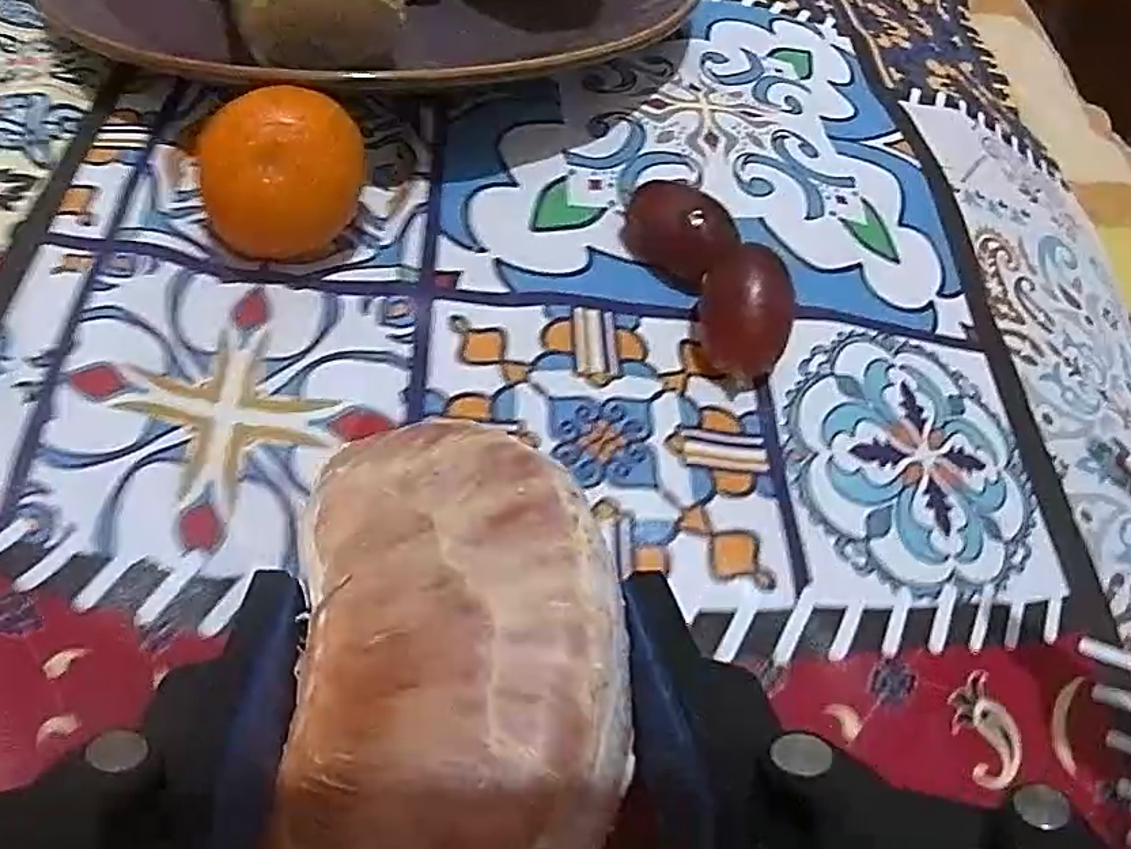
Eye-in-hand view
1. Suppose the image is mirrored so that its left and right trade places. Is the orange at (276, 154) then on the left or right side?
Right
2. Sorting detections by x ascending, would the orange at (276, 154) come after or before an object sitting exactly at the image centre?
Before
